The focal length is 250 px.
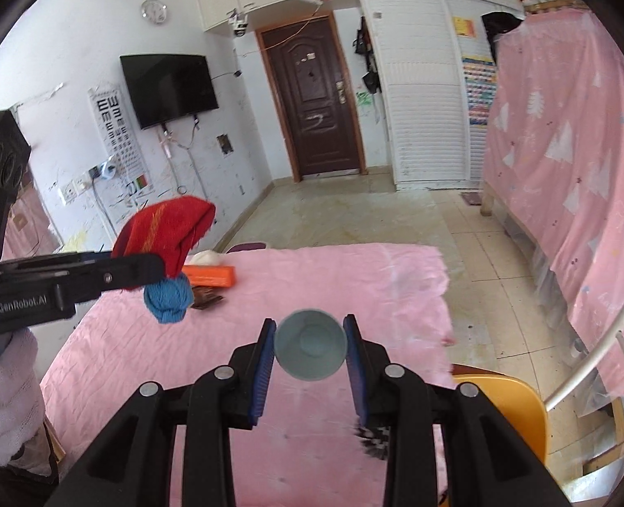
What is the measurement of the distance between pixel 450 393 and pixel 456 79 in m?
2.494

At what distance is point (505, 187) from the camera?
48.71 inches

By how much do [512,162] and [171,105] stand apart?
2.240 meters

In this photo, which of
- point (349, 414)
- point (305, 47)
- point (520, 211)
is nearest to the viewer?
point (349, 414)

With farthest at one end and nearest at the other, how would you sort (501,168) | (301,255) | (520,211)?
(501,168)
(520,211)
(301,255)

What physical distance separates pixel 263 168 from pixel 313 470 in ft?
9.972

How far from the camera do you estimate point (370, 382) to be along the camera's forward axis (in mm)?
73

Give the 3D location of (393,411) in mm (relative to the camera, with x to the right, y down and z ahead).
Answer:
(25, 47, 62)

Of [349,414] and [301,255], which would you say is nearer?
[349,414]

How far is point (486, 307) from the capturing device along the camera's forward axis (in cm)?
102.8

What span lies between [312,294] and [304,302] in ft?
0.043

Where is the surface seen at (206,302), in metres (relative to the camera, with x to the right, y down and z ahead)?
(-0.133, 0.061, 0.294)

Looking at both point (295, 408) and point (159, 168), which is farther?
point (159, 168)

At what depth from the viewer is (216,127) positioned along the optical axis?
1.942 meters

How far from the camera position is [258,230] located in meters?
2.188

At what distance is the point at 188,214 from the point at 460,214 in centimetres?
207.0

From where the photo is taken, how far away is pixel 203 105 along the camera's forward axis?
1640 mm

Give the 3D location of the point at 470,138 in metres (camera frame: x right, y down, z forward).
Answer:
(1.480, -1.089, 1.831)

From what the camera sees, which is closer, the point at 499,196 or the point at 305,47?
the point at 499,196

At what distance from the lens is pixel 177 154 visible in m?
1.496

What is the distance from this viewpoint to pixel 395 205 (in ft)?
6.802

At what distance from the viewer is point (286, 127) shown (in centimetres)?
269.1

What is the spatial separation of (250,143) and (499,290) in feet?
8.751
